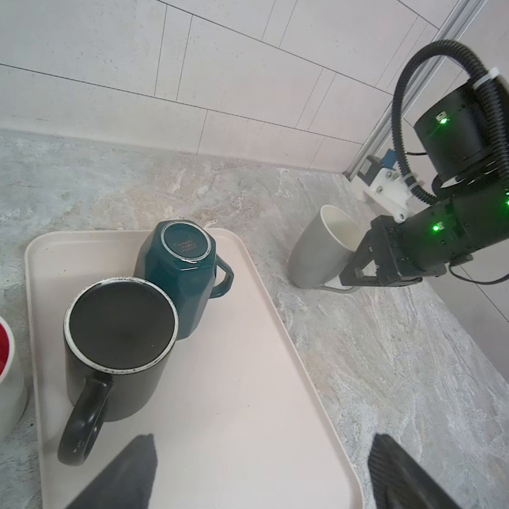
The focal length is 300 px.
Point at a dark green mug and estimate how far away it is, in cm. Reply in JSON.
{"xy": [179, 260], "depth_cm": 26.4}
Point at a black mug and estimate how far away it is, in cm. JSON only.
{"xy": [121, 315], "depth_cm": 22.9}
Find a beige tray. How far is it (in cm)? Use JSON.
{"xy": [254, 466], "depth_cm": 29.5}
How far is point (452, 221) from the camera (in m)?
0.295
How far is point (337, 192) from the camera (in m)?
0.726
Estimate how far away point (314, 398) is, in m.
0.360
